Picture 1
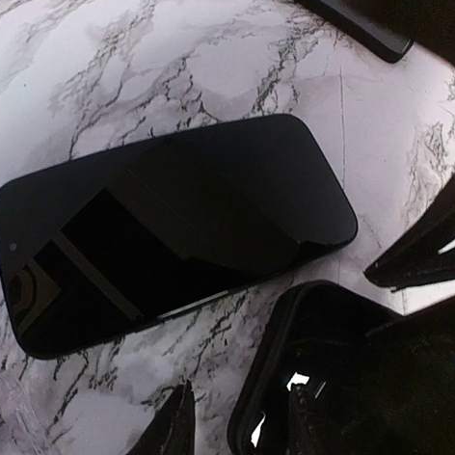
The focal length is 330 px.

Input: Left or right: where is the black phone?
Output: left
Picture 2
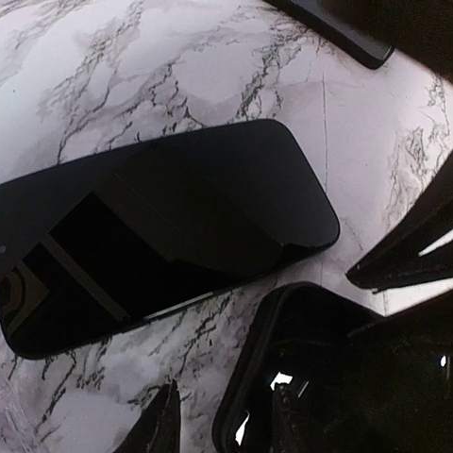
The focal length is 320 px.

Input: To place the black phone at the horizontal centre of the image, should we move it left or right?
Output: right
